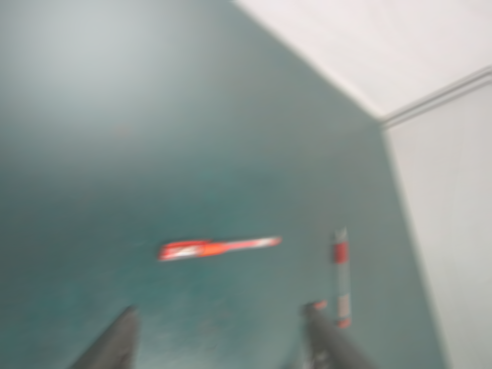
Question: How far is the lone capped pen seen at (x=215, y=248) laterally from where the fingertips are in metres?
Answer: 0.005 m to the left or so.

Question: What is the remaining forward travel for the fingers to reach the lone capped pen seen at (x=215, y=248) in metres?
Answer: It's 0.117 m.

